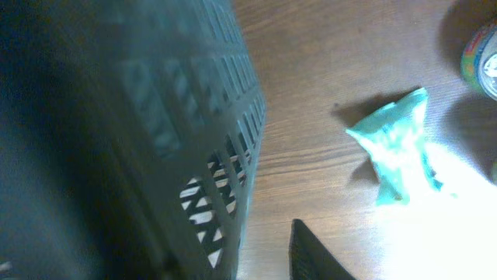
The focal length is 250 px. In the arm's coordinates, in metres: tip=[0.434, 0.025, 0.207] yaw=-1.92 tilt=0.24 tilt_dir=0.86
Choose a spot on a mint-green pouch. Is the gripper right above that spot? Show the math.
Mint-green pouch: at (389, 134)
Where the gripper would land: (288, 108)
Offset right in the image: about 0.100 m
Offset up in the image: about -0.012 m
Image right, in the arm's axes = (cos(yaw), sin(yaw)) = (cos(-1.92), sin(-1.92)) = (-0.342, -0.940)
Image up, in the arm's axes = (-sin(yaw), cos(yaw)) = (0.940, -0.342)
Move = offset right * image right + offset up * image up = 0.100 * (-0.342, -0.940) + (-0.012) * (0.940, -0.342) = (-0.045, -0.090) m
Target = tip + move = (0.434, 0.025) + (-0.045, -0.090) = (0.389, -0.065) m
Length of the move = sqrt((-0.045)^2 + (-0.090)^2) = 0.101 m
Lined up (within 0.02 m)? 0.101 >= 0.02, so no
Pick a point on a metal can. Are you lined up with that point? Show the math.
Metal can: at (478, 63)
Where the gripper would land: (288, 108)
Offset right in the image: about 0.160 m
Offset up in the image: about 0.055 m
Image right, in the arm's axes = (cos(yaw), sin(yaw)) = (cos(-1.92), sin(-1.92)) = (-0.342, -0.940)
Image up, in the arm's axes = (-sin(yaw), cos(yaw)) = (0.940, -0.342)
Move = offset right * image right + offset up * image up = 0.160 * (-0.342, -0.940) + 0.055 * (0.940, -0.342) = (-0.003, -0.169) m
Target = tip + move = (0.434, 0.025) + (-0.003, -0.169) = (0.431, -0.144) m
Length of the move = sqrt((-0.003)^2 + (-0.169)^2) = 0.169 m
Lined up (within 0.02 m)? 0.169 >= 0.02, so no
